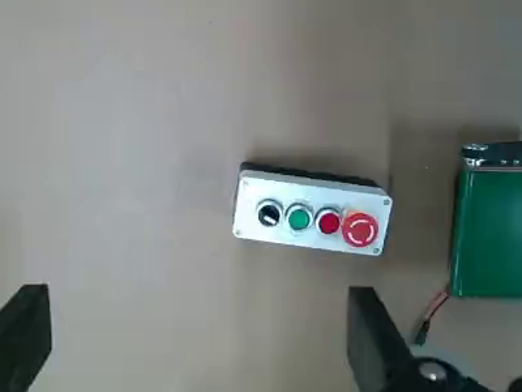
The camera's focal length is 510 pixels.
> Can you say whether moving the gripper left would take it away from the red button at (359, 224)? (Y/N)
Y
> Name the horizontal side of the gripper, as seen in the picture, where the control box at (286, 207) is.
right
